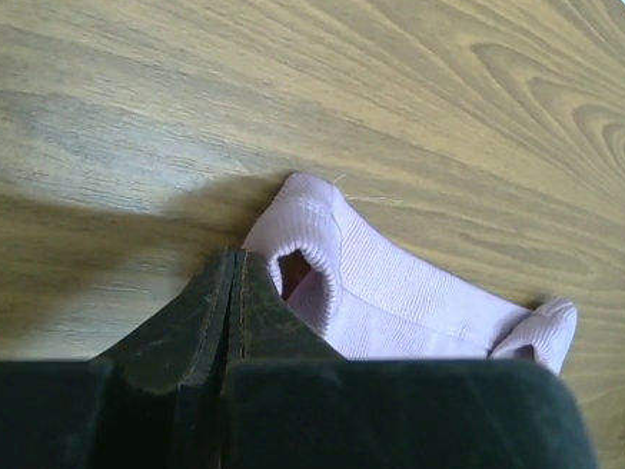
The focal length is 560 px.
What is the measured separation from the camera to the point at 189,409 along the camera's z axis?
50 millimetres

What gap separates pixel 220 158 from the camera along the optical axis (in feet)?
0.526

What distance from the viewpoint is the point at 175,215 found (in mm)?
155

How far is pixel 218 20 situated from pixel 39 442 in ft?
0.456

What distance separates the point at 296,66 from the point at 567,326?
0.643 ft

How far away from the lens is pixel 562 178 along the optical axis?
29.0 centimetres

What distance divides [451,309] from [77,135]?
0.172 metres

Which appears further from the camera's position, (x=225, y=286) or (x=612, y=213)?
(x=612, y=213)

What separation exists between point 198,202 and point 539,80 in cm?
17.9

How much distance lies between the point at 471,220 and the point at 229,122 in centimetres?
13.0

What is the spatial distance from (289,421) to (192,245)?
0.438 ft

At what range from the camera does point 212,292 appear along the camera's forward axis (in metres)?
0.107

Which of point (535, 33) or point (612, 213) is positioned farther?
point (612, 213)

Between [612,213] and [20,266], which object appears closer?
[20,266]

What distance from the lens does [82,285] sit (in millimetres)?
142

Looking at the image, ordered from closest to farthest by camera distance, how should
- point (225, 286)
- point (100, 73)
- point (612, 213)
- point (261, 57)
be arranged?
point (225, 286)
point (100, 73)
point (261, 57)
point (612, 213)

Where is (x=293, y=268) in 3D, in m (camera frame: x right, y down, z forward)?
(-0.006, 0.010, 0.168)

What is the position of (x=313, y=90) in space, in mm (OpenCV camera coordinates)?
(0, -46, 177)

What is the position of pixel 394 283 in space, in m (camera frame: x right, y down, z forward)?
(0.031, 0.019, 0.220)

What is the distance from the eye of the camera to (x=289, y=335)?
0.088m

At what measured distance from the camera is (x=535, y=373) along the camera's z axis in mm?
36

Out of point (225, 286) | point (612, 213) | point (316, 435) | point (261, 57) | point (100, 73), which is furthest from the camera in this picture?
point (612, 213)

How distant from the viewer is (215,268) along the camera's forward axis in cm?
12.3
